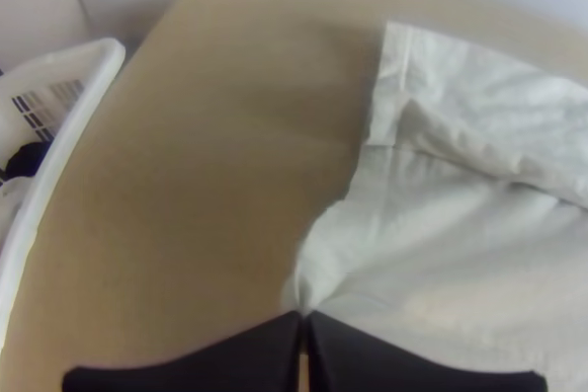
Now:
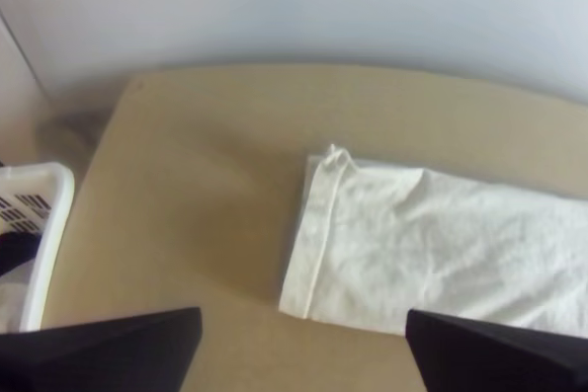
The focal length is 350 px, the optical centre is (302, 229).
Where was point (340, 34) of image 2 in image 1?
out of view
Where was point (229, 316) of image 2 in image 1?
[295, 149]
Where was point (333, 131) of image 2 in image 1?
[401, 17]
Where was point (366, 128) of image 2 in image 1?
[432, 19]
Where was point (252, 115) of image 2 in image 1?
[320, 1]
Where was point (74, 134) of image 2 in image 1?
hidden
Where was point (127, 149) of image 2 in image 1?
[186, 24]
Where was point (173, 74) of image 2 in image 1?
out of view
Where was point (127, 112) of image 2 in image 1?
[187, 1]
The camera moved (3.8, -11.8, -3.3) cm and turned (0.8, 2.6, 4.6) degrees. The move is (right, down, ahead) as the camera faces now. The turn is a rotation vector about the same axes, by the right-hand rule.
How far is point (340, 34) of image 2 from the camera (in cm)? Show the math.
Same point in image 1: out of view, so can't triangulate
Depth by eye ≈ 44.1 cm
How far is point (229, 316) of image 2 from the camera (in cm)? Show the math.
Same point in image 1: (295, 149)
Lens distortion: small
With the camera's turn undone = (295, 149) rotated by (-0.8, -2.6, -4.6) degrees = (273, 155)
Shift in y = 155 − 316 = -161 px
Pixels from centre = 155 − 229 = -74 px
Depth = (focal length × move down − pixels from centre × move ahead) / shift = (350 × (-11.8) − (-74) × (-3.3)) / (-161) = (-4130 − 244.2) / (-161) = -4374.2 / (-161) = 27.2 cm
